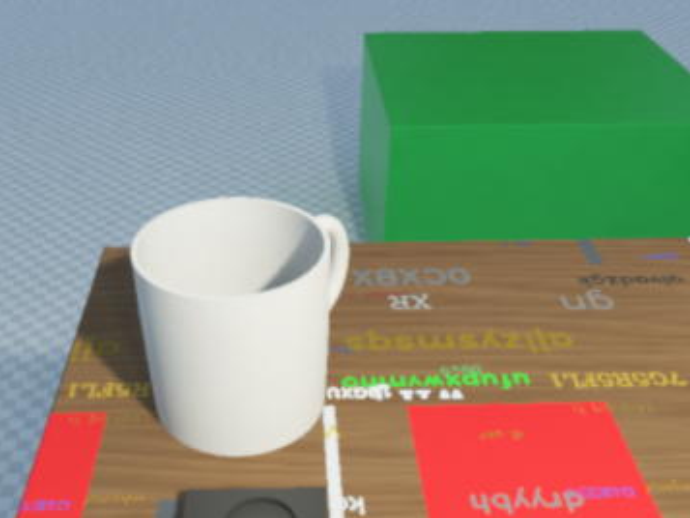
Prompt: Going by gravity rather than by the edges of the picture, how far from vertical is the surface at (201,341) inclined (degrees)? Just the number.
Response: 0

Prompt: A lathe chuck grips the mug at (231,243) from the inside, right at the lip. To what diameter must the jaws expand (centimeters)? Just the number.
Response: 8

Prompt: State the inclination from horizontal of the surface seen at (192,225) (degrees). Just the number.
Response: 90

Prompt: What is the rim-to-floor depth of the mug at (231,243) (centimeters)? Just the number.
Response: 9

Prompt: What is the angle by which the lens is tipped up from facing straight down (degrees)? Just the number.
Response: 58

